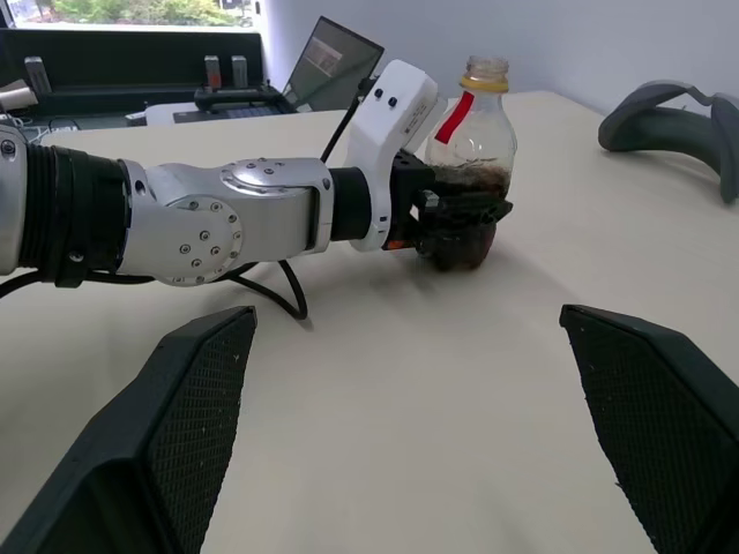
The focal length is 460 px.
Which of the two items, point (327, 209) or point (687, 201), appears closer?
point (327, 209)

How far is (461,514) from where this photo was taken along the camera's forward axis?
21.8 cm

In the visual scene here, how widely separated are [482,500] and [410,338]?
0.381 feet

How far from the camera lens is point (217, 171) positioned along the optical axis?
26.2cm

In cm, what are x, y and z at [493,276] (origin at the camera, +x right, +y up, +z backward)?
(10.9, 0.0, -38.0)

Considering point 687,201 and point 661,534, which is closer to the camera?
point 661,534

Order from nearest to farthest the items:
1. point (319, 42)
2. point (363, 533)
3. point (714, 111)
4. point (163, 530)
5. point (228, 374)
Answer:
point (163, 530) < point (228, 374) < point (363, 533) < point (714, 111) < point (319, 42)

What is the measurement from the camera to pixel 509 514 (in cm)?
21.9

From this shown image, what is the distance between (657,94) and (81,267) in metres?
0.61

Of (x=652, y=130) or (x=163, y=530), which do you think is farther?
(x=652, y=130)

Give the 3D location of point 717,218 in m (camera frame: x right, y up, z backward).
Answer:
(0.397, 0.065, -0.502)

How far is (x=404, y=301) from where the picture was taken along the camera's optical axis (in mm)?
345

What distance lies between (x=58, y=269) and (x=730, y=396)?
253 mm

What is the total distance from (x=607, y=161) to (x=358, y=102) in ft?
1.48

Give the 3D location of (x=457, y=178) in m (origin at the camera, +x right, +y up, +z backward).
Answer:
(0.068, 0.071, -0.327)

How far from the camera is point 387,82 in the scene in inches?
11.16

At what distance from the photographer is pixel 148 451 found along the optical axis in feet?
0.19

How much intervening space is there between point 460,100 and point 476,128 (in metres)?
0.02

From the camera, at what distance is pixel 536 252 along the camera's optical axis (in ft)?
1.35

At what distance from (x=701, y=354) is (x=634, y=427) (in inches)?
0.63

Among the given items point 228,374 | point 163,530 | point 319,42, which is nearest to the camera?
point 163,530

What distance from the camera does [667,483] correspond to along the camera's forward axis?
68 mm

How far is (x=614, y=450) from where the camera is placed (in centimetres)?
8.2
